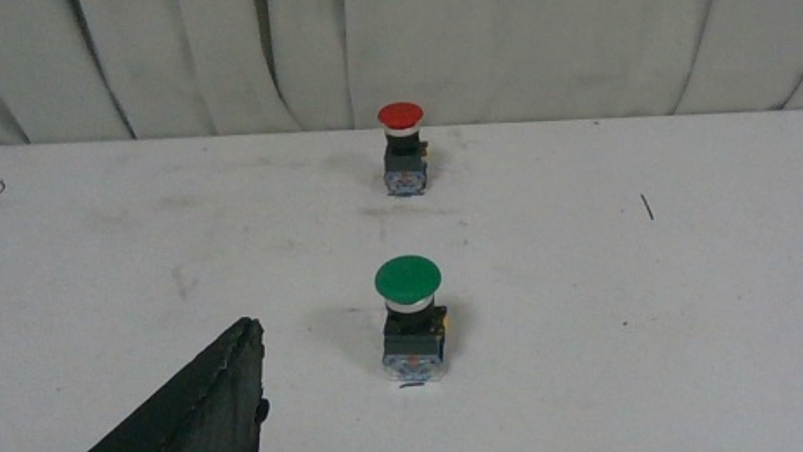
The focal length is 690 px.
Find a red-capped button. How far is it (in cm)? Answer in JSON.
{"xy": [397, 115], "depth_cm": 57.8}
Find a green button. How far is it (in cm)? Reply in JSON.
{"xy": [409, 279], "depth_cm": 39.4}
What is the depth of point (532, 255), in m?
0.53
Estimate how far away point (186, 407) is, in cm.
7.8
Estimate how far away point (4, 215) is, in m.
0.60
